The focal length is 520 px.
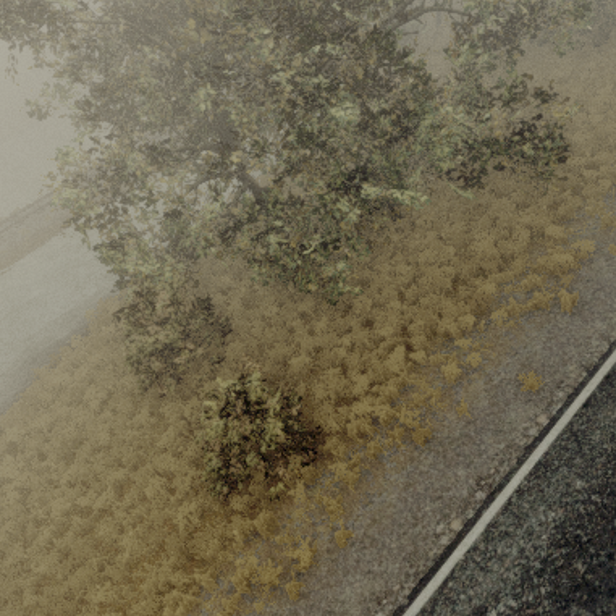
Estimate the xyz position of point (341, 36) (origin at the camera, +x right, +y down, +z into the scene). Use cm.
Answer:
(69, -552, 1063)

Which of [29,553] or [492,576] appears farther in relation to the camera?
[29,553]

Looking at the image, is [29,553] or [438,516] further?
[29,553]

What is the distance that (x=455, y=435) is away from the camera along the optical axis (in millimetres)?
11320

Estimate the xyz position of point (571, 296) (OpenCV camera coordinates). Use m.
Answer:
(6.46, -0.26, 12.68)

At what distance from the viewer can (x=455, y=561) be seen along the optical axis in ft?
30.4

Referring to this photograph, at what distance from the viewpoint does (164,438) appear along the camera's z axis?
13720mm

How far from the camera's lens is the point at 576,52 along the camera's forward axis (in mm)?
22952

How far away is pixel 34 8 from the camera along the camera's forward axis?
11.6m

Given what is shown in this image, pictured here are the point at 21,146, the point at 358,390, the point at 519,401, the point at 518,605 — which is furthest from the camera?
the point at 21,146

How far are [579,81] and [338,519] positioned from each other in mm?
19731

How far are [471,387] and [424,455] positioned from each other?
2071 millimetres

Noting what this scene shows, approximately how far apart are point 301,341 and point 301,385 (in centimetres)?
149

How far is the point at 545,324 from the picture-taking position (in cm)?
1274

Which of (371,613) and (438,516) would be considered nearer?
(371,613)

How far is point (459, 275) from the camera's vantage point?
15.2m

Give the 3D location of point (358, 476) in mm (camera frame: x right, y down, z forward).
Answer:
(1086, 3654, 11147)

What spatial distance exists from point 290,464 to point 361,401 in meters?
2.26

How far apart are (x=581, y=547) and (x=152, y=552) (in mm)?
8956

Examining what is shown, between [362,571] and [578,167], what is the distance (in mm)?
14360

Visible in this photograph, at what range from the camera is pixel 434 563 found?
373 inches

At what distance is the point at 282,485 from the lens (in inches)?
456

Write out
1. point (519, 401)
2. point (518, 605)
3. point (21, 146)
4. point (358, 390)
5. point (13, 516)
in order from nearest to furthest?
point (518, 605)
point (519, 401)
point (358, 390)
point (13, 516)
point (21, 146)
